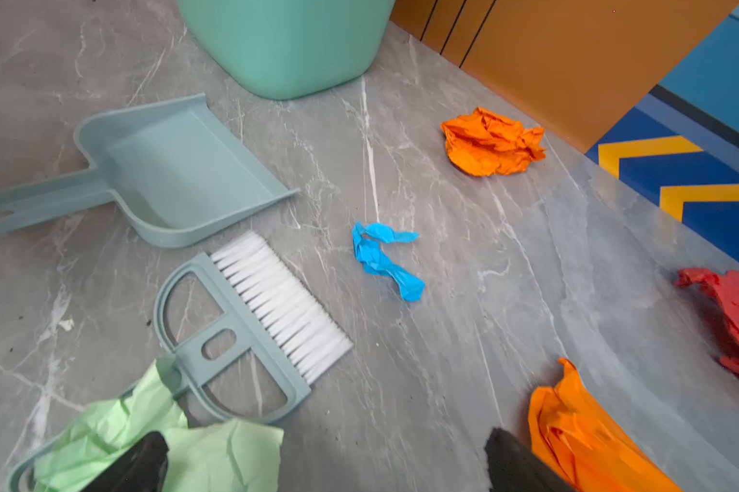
With the camera unmoved, the horizontal direction the dustpan at (184, 181) must move in to be centred is right.
For the dustpan at (184, 181) to get to the orange scrap at (490, 143), it must be dragged across the image to the right.
